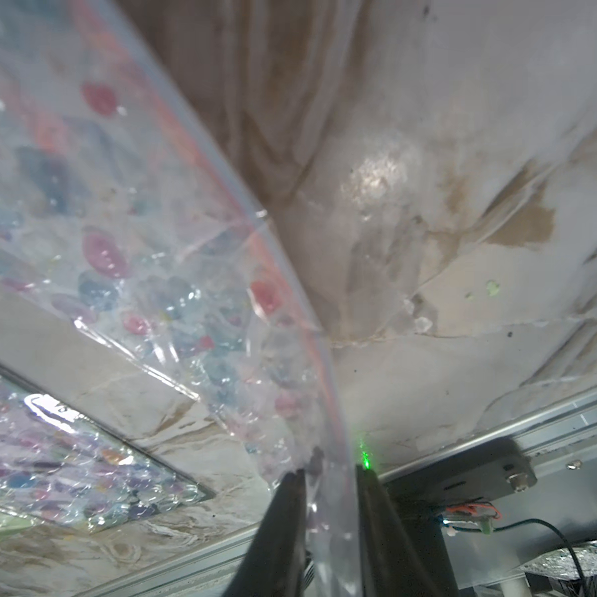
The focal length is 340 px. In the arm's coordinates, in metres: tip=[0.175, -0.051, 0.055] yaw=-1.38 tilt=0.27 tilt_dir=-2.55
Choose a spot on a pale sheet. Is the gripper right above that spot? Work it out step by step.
Pale sheet: at (92, 207)
Spot straight below the gripper: (320, 353)
Offset right in the picture ≈ -0.055 m
Offset up in the picture ≈ 0.063 m
Picture right, in the arm's axes = (cos(yaw), sin(yaw)) = (cos(-1.38), sin(-1.38)) = (0.190, -0.982)
Picture up, in the arm's axes = (-sin(yaw), cos(yaw)) = (0.982, 0.190)
Move = offset right × picture right + offset up × picture up = -0.055 × (0.190, -0.982) + 0.063 × (0.982, 0.190) = (0.051, 0.066) m
Target = tip + move = (0.175, -0.051) + (0.051, 0.066) = (0.226, 0.015) m
Distance to move = √(0.051² + 0.066²) = 0.083 m
Lined up (within 0.02 m)? 0.083 ≥ 0.02, so no
